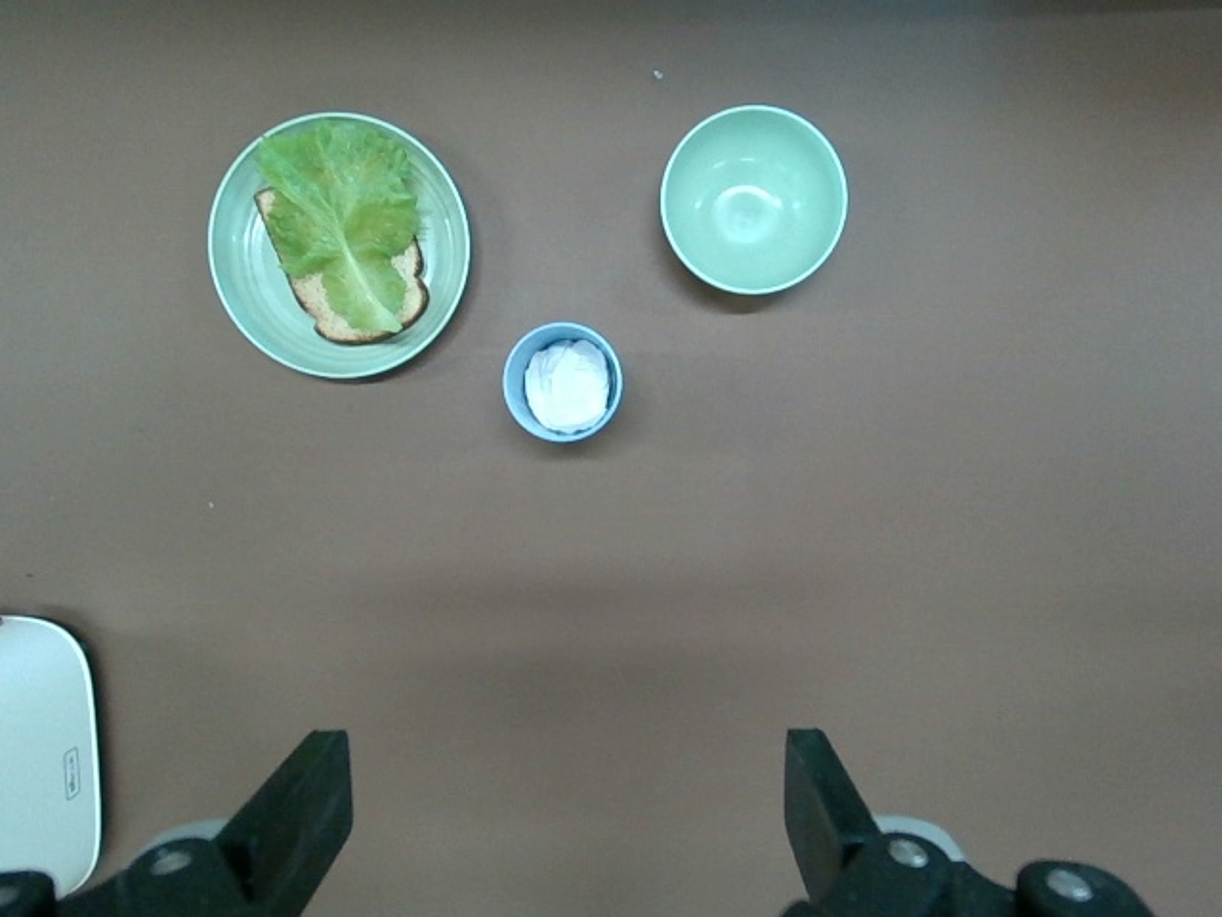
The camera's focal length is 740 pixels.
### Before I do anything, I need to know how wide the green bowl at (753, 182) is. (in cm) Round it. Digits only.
13

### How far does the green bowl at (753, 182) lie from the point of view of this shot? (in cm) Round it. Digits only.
57

